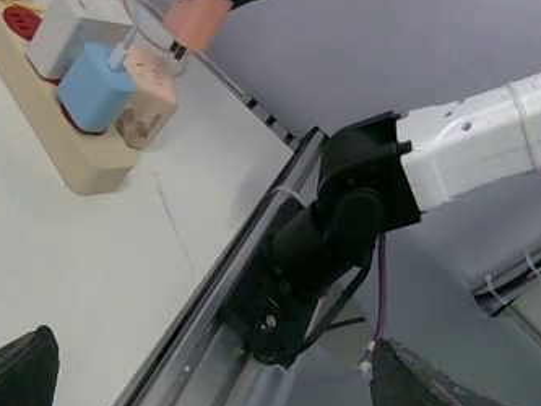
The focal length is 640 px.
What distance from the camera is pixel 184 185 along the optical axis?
54.3cm

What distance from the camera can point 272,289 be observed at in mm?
501

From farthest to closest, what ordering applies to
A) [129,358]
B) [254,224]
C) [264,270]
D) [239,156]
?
1. [239,156]
2. [254,224]
3. [264,270]
4. [129,358]

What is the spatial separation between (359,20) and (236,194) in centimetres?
27.1

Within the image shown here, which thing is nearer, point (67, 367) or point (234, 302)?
point (67, 367)

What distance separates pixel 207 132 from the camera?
2.052 ft

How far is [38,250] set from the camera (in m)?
0.393

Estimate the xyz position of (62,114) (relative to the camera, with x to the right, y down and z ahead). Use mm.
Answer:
(-147, -62, 449)

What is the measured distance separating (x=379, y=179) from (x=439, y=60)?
1.086 ft

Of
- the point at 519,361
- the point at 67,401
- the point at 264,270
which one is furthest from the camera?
the point at 519,361

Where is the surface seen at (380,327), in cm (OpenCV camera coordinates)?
(10.2, 11.6, 58.8)

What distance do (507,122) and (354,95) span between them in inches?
14.20

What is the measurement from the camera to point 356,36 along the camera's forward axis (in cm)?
73.9

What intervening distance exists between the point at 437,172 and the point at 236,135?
10.69 inches

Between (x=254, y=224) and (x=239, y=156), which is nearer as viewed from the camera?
(x=254, y=224)

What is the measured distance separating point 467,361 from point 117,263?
41.9cm

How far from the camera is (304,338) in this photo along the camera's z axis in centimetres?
48.4

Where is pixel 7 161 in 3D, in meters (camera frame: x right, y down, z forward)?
(-0.178, -0.028, 0.425)

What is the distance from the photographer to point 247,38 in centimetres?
77.2

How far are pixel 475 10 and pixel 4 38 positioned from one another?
474mm

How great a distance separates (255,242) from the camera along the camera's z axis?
0.552m

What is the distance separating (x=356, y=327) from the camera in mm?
574

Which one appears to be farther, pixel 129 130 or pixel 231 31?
pixel 231 31
